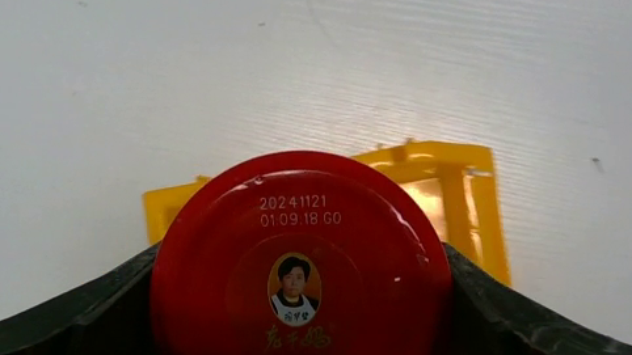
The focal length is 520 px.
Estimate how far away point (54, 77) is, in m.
0.326
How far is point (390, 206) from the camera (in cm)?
10.6
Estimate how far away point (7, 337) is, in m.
0.077
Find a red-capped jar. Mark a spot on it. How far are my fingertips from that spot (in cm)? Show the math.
Where the fingertips would meet: pixel (307, 250), depth ≈ 14.9 cm
Red-capped jar: pixel (302, 282), depth ≈ 10.5 cm
Ahead = object depth - fingertip depth = 10.5 - 14.9 = -4.4 cm
Right of the fingertips ≈ 0.1 cm
Down from the fingertips ≈ 0.1 cm
Distance = sqrt(ahead^2 + right^2 + down^2) = sqrt((-4.4)^2 + 0.1^2 + 0.1^2) = 4.4 cm
